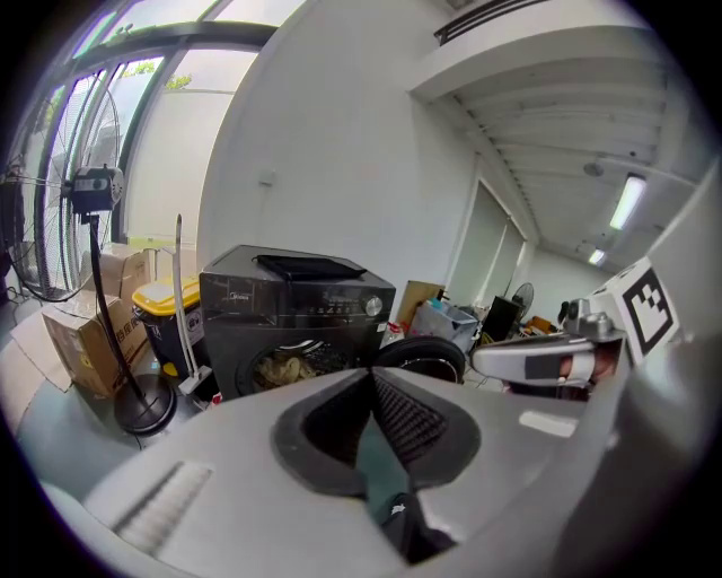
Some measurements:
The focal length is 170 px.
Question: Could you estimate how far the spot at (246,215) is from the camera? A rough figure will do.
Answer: 86cm.

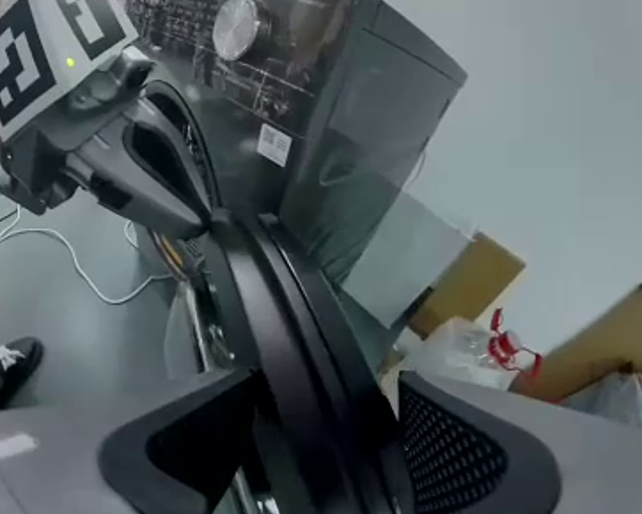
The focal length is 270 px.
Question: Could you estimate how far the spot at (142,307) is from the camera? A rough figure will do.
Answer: 76cm.

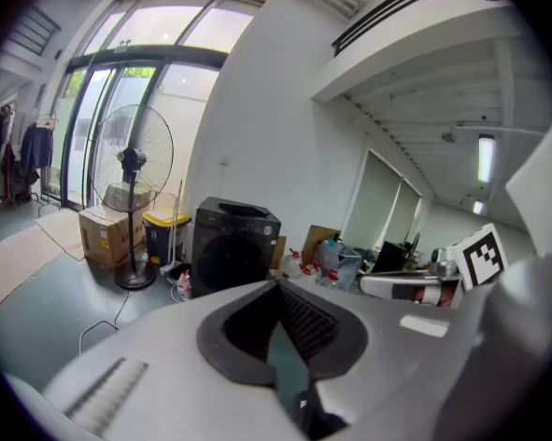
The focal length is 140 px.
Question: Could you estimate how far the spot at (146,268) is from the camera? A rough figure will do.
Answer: 106cm.

